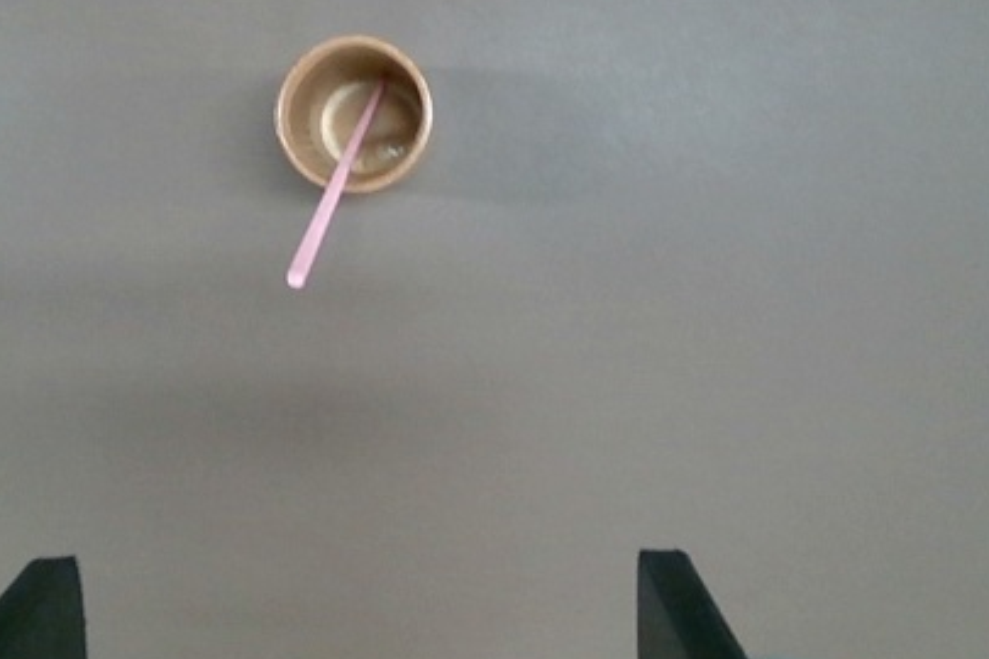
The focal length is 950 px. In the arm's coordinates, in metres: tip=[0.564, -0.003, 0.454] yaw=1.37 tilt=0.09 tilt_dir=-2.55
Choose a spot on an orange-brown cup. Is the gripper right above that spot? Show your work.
Orange-brown cup: pixel (399, 123)
Spot straight below the gripper: (446, 280)
Offset right in the picture ≈ -0.027 m
Offset up in the picture ≈ 0.101 m
Picture right, in the arm's axes = (cos(yaw), sin(yaw)) = (cos(1.37), sin(1.37)) = (0.199, 0.980)
Picture up, in the arm's axes = (-sin(yaw), cos(yaw)) = (-0.980, 0.199)
Move = offset right * picture right + offset up * picture up = -0.027 * (0.199, 0.980) + 0.101 * (-0.980, 0.199) = (-0.104, -0.006) m
Goal = tip + move = (0.564, -0.003) + (-0.104, -0.006) = (0.460, -0.009) m
Length of the move = sqrt((-0.104)^2 + (-0.006)^2) = 0.104 m
Lined up (within 0.02 m)? 0.104 >= 0.02, so no
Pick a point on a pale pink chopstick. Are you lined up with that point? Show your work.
Pale pink chopstick: pixel (355, 142)
Spot straight below the gripper: (446, 280)
Offset right in the picture ≈ -0.044 m
Offset up in the picture ≈ 0.087 m
Picture right, in the arm's axes = (cos(yaw), sin(yaw)) = (cos(1.37), sin(1.37)) = (0.199, 0.980)
Picture up, in the arm's axes = (-sin(yaw), cos(yaw)) = (-0.980, 0.199)
Move = offset right * picture right + offset up * picture up = -0.044 * (0.199, 0.980) + 0.087 * (-0.980, 0.199) = (-0.094, -0.026) m
Goal = tip + move = (0.564, -0.003) + (-0.094, -0.026) = (0.470, -0.029) m
Length of the move = sqrt((-0.094)^2 + (-0.026)^2) = 0.098 m
Lined up (within 0.02 m)? 0.098 >= 0.02, so no
